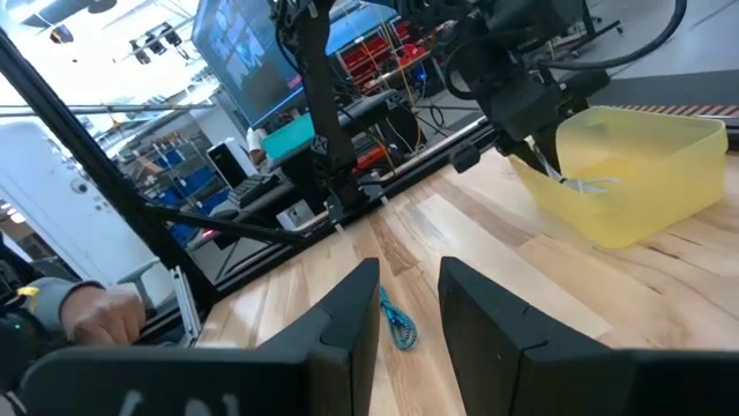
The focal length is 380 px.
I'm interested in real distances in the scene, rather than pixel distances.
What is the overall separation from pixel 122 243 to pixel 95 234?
24.5 centimetres

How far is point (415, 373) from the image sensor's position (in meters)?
0.34

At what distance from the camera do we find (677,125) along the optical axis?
354 mm

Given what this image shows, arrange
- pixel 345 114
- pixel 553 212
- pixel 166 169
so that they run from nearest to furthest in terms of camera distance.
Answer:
pixel 553 212, pixel 345 114, pixel 166 169

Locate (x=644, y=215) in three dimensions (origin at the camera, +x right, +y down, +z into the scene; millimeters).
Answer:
(240, 5, 321)

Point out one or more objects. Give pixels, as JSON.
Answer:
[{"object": "bin", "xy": [635, 173]}]

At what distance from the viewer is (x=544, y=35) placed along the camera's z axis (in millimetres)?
343

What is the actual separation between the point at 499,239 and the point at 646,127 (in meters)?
0.20

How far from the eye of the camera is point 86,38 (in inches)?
149.22

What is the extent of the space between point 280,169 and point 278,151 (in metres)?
0.07

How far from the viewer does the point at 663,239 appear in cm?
32.4

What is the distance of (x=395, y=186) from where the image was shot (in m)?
0.79

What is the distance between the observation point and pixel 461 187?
0.65 meters

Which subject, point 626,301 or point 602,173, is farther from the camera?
point 602,173

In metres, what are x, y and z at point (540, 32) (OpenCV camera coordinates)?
(0.159, -0.166, 0.342)

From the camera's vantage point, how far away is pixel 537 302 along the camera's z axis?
13.34 inches

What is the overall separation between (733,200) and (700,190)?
3.3cm

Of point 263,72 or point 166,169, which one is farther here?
point 166,169
